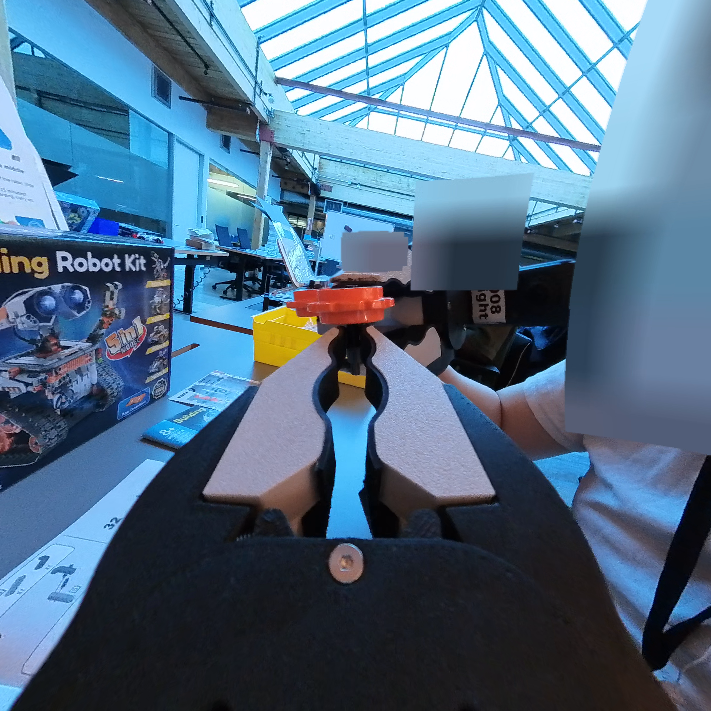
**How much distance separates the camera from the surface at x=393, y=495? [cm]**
7.1 centimetres

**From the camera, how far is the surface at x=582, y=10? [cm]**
408.7 centimetres

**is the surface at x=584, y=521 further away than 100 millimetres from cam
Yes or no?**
yes

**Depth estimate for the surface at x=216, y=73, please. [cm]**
486.6 centimetres

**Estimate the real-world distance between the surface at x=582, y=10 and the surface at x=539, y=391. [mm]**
6708 millimetres

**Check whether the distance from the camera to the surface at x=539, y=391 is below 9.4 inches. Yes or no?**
no

